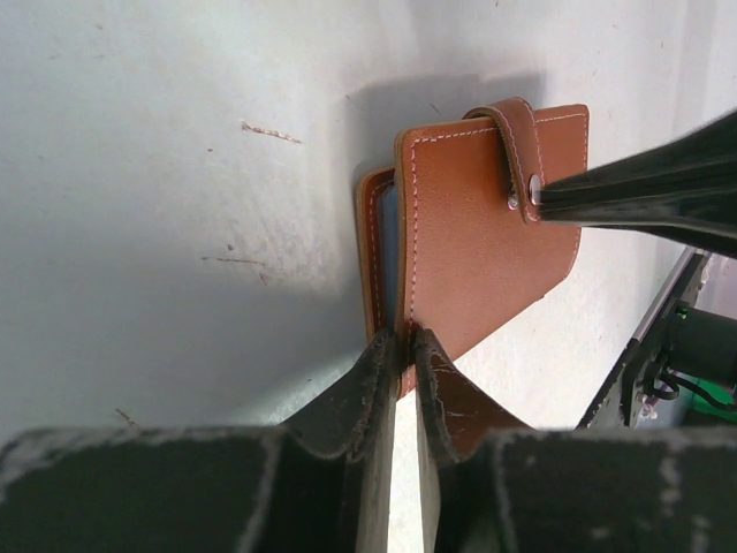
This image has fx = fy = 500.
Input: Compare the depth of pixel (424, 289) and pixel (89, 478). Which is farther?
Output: Pixel (424, 289) is more distant.
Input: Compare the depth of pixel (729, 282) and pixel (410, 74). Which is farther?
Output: Pixel (729, 282) is more distant.
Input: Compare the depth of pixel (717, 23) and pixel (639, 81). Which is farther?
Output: Pixel (717, 23) is more distant.
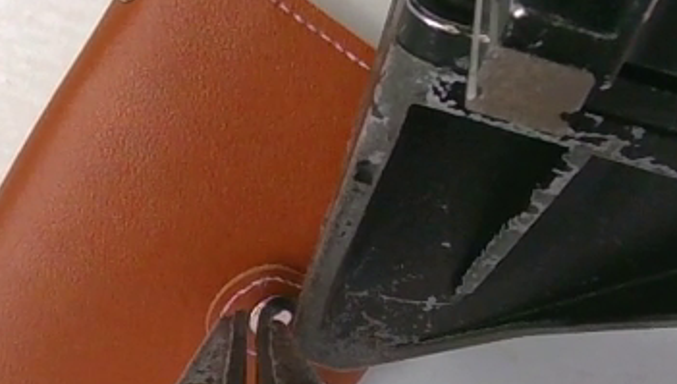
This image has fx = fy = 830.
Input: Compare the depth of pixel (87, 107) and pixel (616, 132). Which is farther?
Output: Pixel (87, 107) is more distant.
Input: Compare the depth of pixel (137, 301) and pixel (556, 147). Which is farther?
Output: Pixel (137, 301) is more distant.
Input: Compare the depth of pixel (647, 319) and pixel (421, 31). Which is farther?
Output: Pixel (647, 319) is more distant.
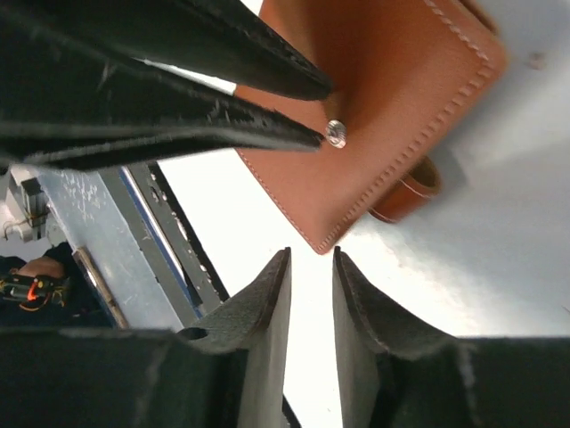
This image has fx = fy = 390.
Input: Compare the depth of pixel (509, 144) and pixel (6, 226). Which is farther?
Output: Pixel (6, 226) is more distant.
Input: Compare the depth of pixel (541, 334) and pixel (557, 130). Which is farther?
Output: Pixel (541, 334) is more distant.
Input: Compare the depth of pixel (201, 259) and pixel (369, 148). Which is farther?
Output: Pixel (201, 259) is more distant.
